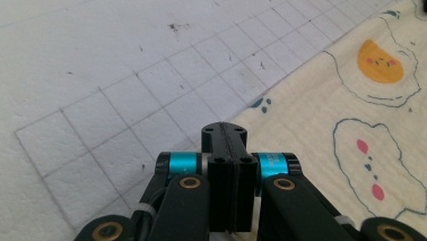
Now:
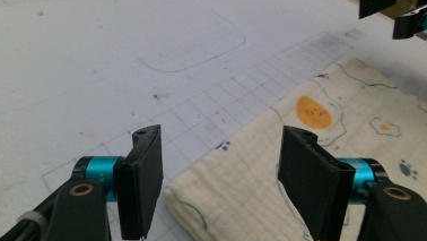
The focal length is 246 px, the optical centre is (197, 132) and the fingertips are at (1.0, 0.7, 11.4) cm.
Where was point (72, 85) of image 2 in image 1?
[56, 4]
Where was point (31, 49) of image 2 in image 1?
out of view
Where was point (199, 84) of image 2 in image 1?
[230, 13]
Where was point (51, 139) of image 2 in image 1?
[27, 80]
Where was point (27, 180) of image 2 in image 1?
out of view
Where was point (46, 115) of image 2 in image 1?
[20, 45]
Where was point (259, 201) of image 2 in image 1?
[311, 179]
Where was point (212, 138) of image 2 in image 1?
[248, 88]
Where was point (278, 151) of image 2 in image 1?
[334, 112]
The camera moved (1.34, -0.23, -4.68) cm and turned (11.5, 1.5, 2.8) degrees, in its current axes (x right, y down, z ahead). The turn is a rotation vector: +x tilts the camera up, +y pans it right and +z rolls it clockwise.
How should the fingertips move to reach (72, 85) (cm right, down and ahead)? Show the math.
Same point in image 1: (56, 4)
Lens distortion: small
Without the rotation = (56, 4) rotated by (-11.5, -1.5, -2.8) degrees = (54, 67)
Disparity in x = 54 - 72 = -18 px
Pixels from centre = 54 - 197 = -143 px
Depth = (focal length · move right - pixels from centre · move ahead) / disparity = (246 · 1.34 - (-143) · (-4.68)) / (-18) = (329.64 - 669.24) / (-18) = -339.6 / (-18) = 18.9 cm
Right of the camera = (x - centre x) · depth / focal length = (72 - 197) · 18.9 / 246 = -9.6 cm
Down from the camera = (y - centre y) · depth / focal length = (85 - 132) · 18.9 / 246 = -3.6 cm
Offset = (right, down, depth) - fingertips = (-9.6, -3.6, 18.9) - (1.0, 0.7, 11.4) = (-10.6, -4.3, 7.5) cm
Between the fingers? no
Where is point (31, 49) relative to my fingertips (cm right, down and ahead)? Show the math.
Same point in image 1: out of view, so can't triangulate
Depth ≈ 20.8 cm
Right of the camera ≈ -14.3 cm
Down from the camera ≈ -7.1 cm
Offset = (right, down, depth) - fingertips = (-14.3, -7.1, 20.8) - (1.0, 0.7, 11.4) = (-15.3, -7.8, 9.4) cm
Between the fingers? no
